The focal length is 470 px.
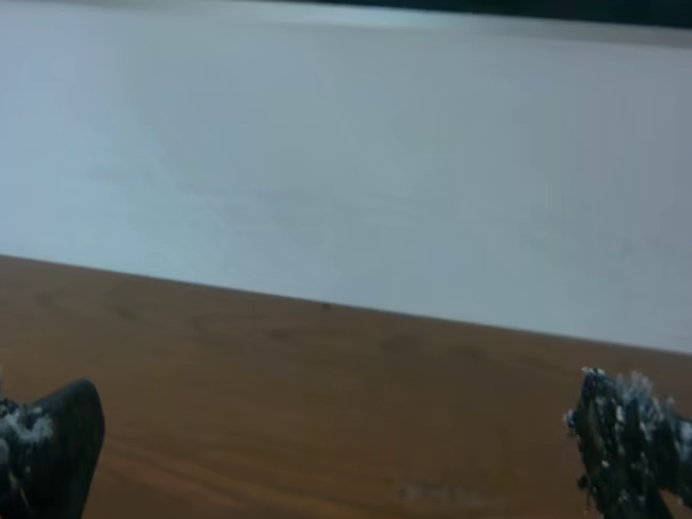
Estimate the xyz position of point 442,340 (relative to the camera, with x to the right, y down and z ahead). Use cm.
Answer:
(11.9, 10.0, 58.8)

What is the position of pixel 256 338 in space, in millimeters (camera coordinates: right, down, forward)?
(-104, 91, 545)

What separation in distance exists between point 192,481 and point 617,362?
501mm

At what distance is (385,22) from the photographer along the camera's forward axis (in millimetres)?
537

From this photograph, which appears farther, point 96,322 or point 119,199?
point 119,199

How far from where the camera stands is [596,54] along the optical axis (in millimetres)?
522

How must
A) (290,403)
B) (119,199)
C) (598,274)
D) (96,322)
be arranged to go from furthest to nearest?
(119,199), (598,274), (96,322), (290,403)

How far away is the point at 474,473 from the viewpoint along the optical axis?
1.261 feet

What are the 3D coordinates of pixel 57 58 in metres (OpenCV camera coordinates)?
(-0.370, -0.257, 0.585)

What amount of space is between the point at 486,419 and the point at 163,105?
52.3 cm

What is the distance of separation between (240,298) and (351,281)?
0.153 meters

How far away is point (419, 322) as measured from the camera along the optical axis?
629mm

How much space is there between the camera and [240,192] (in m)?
0.612

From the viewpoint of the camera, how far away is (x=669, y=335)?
1.997ft

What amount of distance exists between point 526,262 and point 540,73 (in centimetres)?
22.2

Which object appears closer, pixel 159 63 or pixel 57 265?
pixel 159 63

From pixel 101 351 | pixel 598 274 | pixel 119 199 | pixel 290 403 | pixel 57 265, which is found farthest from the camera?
pixel 57 265

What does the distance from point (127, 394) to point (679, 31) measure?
670 mm

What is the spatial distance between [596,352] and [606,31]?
0.373 metres

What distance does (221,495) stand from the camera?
1.104ft

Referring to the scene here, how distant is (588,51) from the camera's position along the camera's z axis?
0.522m

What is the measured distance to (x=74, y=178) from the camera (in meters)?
0.631

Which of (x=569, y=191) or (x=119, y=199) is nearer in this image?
(x=569, y=191)
